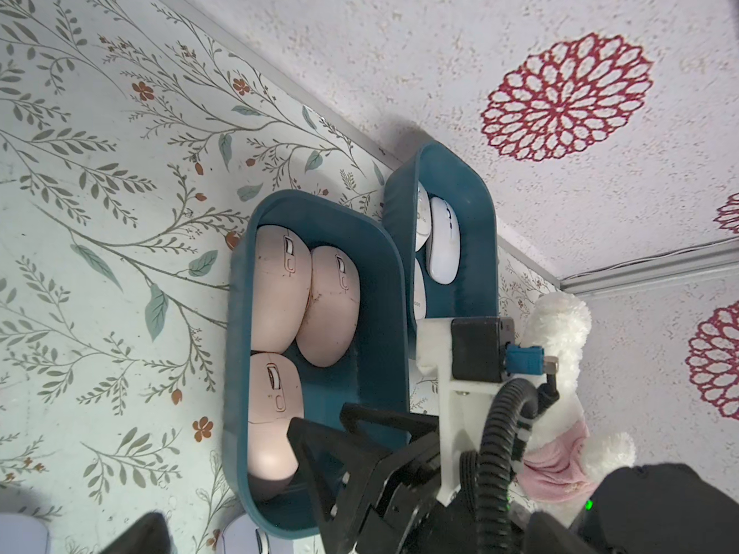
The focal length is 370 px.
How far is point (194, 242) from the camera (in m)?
0.31
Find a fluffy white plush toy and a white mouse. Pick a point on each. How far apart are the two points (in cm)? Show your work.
Fluffy white plush toy: pixel (568, 460), depth ~ 46.5 cm
White mouse: pixel (442, 246), depth ~ 49.2 cm
Difference across the image ~ 29.9 cm
Depth difference = 49.2 - 46.5 = 2.7 cm
Total distance = sqrt(difference across the image**2 + depth difference**2) = sqrt(29.9**2 + 2.7**2) = 30.0 cm
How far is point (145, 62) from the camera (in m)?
0.30
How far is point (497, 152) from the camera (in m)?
0.50
